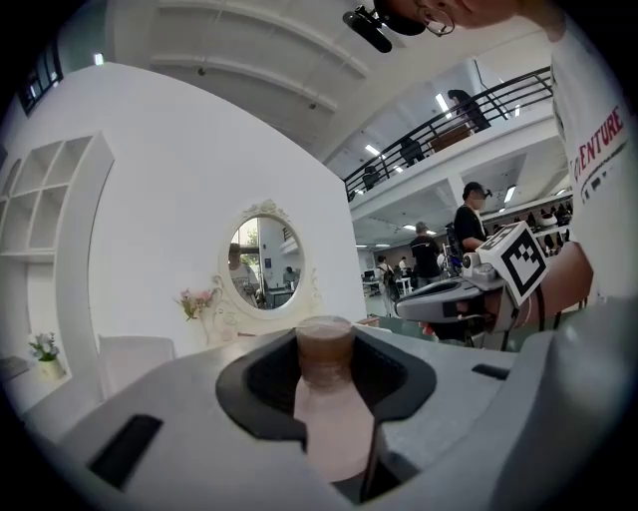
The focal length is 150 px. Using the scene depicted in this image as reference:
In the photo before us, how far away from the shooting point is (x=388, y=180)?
287.5 centimetres

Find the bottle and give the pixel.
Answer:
(329, 399)

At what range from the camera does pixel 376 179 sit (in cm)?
337.1

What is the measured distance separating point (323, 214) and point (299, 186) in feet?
0.952

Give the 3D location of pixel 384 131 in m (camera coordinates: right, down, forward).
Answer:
(2.012, -3.885, 3.730)

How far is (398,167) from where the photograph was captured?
9.410ft

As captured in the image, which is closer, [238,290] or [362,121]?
[238,290]

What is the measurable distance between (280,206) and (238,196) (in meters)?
0.273

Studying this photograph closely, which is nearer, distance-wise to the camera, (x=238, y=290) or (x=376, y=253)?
(x=238, y=290)

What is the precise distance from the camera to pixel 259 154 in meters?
0.944

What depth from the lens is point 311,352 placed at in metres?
0.076

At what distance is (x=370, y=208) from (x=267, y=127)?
2.928 metres

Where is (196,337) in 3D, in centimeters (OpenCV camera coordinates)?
(-60.1, 40.5, 55.9)

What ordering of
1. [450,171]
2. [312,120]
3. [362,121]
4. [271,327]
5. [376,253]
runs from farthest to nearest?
[376,253]
[312,120]
[362,121]
[450,171]
[271,327]

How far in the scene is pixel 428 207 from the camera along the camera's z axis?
11.273 ft

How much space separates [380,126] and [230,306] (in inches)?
218.07

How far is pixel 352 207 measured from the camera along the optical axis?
3821 mm

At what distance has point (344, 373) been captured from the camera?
79 mm
